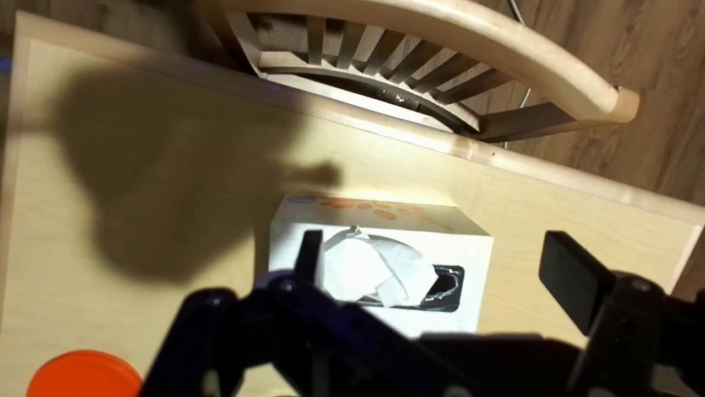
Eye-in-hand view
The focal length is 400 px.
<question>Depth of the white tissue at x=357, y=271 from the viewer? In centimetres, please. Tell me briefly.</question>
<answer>In camera coordinates, the white tissue at x=357, y=271 has a depth of 37.5 centimetres.</answer>
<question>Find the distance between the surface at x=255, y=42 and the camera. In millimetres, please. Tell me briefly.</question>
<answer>In this image, the depth of the surface at x=255, y=42 is roughly 586 millimetres.</answer>
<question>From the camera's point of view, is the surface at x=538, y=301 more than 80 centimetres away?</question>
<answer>No</answer>
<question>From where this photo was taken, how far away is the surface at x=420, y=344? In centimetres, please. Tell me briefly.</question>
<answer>In this image, the depth of the surface at x=420, y=344 is roughly 9.1 centimetres.</answer>
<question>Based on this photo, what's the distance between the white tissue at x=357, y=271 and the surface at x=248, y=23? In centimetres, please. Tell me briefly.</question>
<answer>The straight-line distance between the white tissue at x=357, y=271 and the surface at x=248, y=23 is 35.1 centimetres.</answer>
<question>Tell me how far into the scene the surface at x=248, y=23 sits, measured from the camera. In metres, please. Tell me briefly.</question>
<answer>The surface at x=248, y=23 is at a depth of 0.515 metres.</answer>
